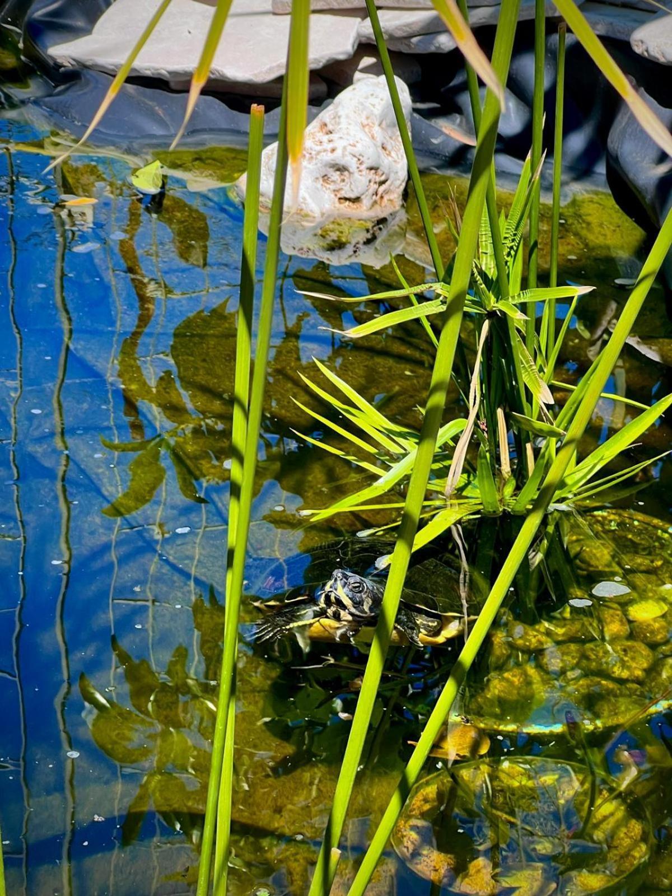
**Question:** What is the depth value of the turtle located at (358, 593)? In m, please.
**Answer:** Its depth is about 0.988 m.

